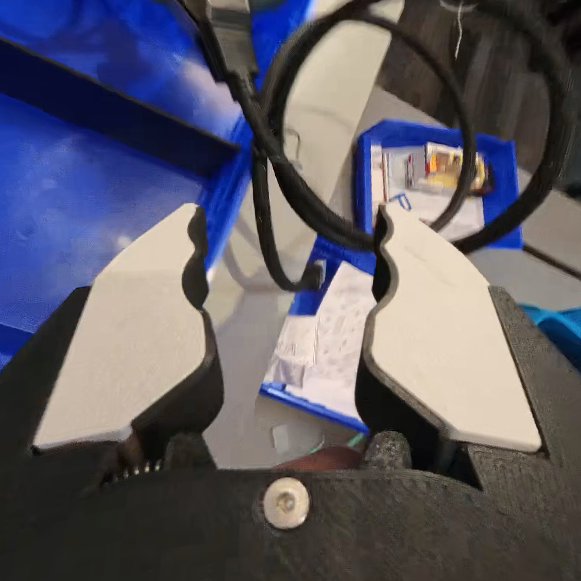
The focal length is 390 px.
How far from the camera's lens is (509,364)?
2.94 inches

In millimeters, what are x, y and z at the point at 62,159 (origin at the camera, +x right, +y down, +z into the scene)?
(-146, -87, 243)

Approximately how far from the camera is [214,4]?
146 millimetres

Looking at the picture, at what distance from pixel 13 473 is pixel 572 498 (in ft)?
0.259

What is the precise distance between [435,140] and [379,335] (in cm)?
72.3

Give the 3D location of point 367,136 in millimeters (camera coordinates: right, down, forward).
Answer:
(139, -283, 667)

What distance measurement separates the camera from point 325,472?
2.34 inches

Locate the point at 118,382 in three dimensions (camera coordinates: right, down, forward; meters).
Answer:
(-0.030, 0.015, 0.073)

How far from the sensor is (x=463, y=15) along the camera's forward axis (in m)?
1.712

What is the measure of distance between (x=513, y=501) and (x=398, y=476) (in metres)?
0.016

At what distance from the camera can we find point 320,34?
0.495 ft

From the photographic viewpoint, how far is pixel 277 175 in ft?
0.549

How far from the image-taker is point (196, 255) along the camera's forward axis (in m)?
0.103

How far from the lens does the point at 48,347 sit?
0.259 feet

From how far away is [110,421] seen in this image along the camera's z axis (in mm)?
68
